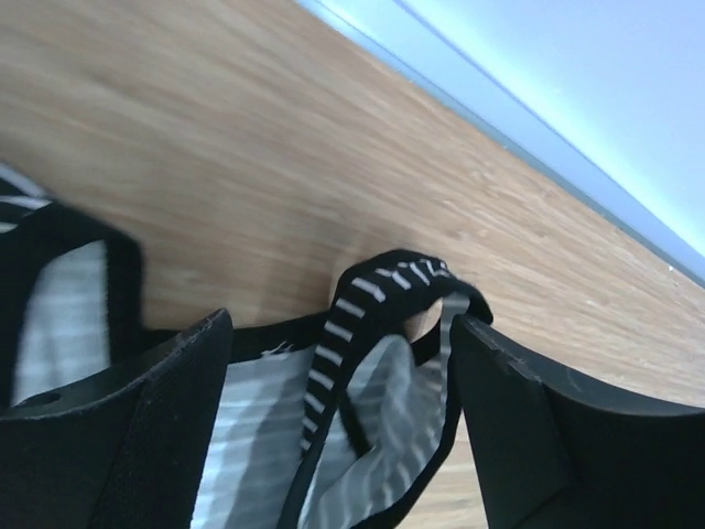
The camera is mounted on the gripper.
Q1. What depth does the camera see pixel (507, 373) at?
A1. About 0.098 meters from the camera.

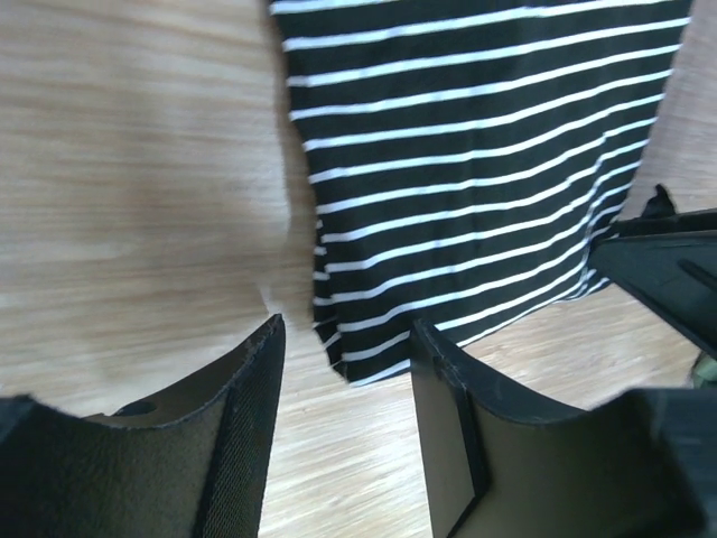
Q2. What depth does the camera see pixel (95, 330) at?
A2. About 0.128 meters from the camera.

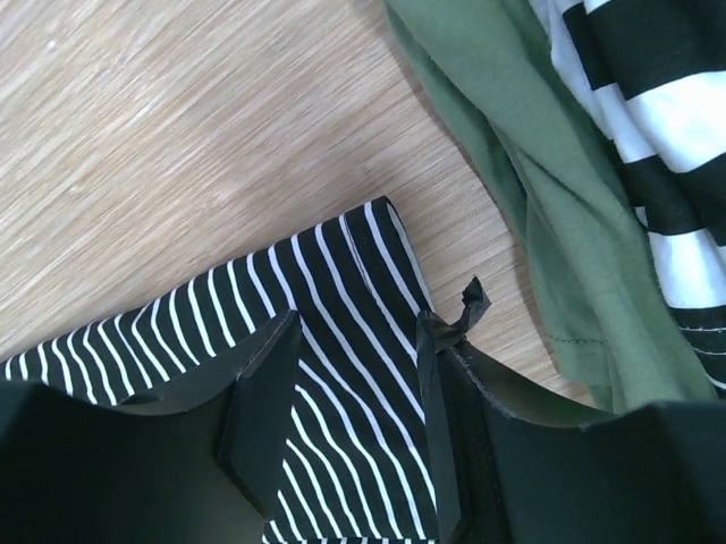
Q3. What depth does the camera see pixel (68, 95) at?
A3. About 0.182 meters from the camera.

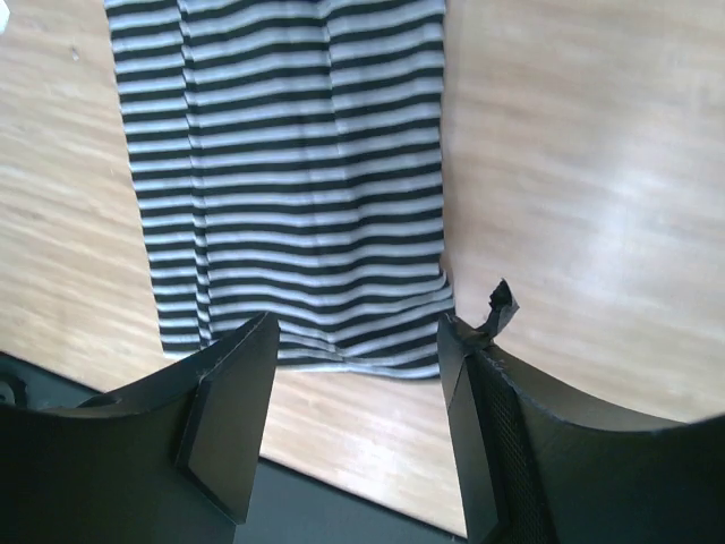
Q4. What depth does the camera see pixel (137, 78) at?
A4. About 0.224 meters from the camera.

